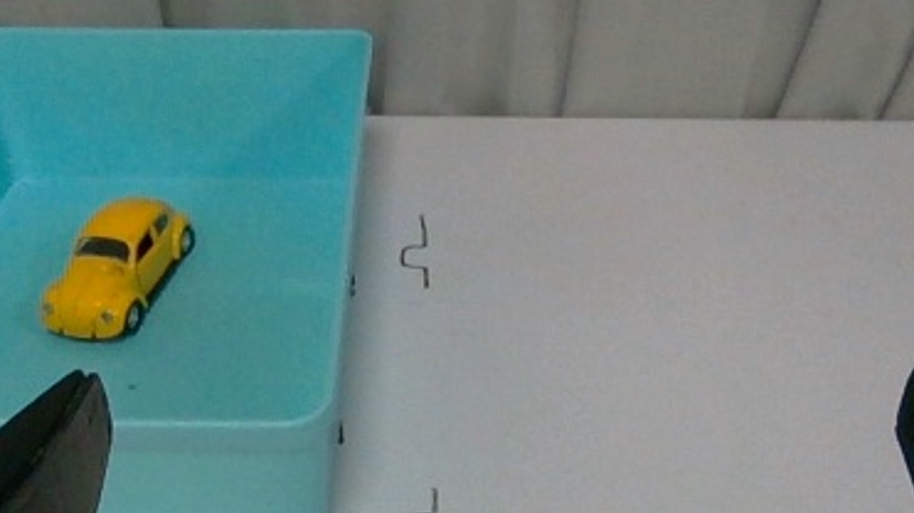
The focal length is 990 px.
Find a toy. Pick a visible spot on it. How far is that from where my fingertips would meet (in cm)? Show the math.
Where the fingertips would meet: pixel (487, 379), depth ~ 10.2 cm
Toy: pixel (131, 245), depth ~ 48.3 cm
Forward = object depth - fingertip depth = 48.3 - 10.2 = 38.1 cm
Right of the fingertips ~ -14.1 cm
Down from the fingertips ~ 1.4 cm
Distance = sqrt(forward**2 + right**2 + down**2) = sqrt(38.1**2 + (-14.1)**2 + 1.4**2) = 40.6 cm
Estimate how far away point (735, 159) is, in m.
0.66
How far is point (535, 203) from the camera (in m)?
0.61
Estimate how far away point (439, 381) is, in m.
0.47
